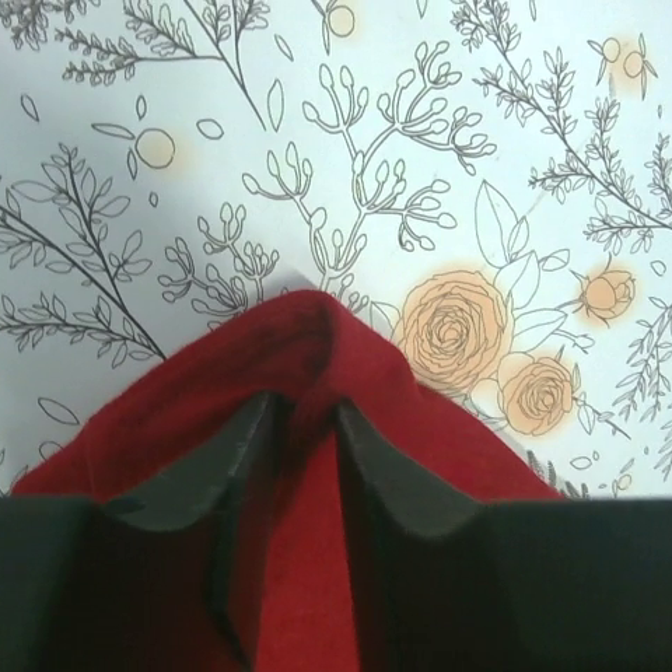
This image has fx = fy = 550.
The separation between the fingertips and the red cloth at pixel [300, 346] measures 0.017m.
